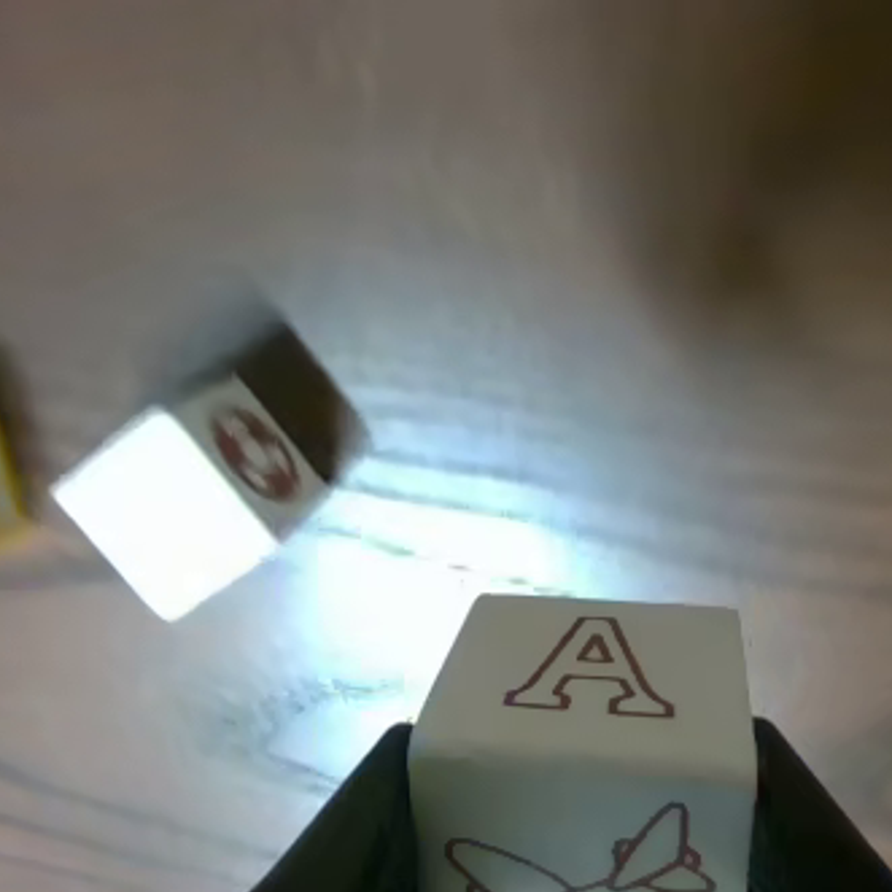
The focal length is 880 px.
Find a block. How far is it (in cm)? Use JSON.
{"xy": [580, 745], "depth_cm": 7.8}
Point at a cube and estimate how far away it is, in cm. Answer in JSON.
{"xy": [189, 494], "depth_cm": 15.3}
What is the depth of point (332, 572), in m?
0.188
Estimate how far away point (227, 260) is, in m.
0.169
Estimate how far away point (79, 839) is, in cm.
21.8
